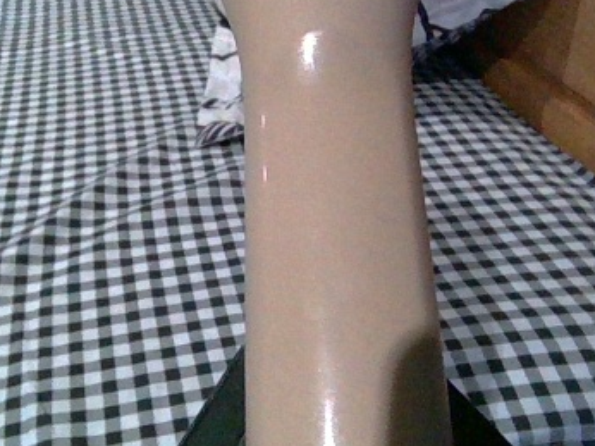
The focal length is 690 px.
Where along the depth axis is the beige handle seen at (x=331, y=140), counting from the camera (mm)? Use a full sentence.
The camera depth at the beige handle seen at (x=331, y=140) is 85 mm.

Which is nearest the camera out of pixel (x=126, y=255) and pixel (x=437, y=328)? Use a full sentence.
Of pixel (x=126, y=255) and pixel (x=437, y=328), the shallower in depth is pixel (x=437, y=328).

depth of pixel (x=45, y=379)
Report lengths in mm. Use a full sentence.
The picture puts pixel (x=45, y=379) at a depth of 457 mm.

Estimate depth: pixel (x=74, y=81). Report lengths in mm. Use a full sentence.
From where the picture was taken, pixel (x=74, y=81) is about 824 mm away.

For this image, determine the depth of pixel (x=461, y=434). Report lengths in mm. Use a full sentence.
Relative to the camera, pixel (x=461, y=434) sits at a depth of 80 mm.

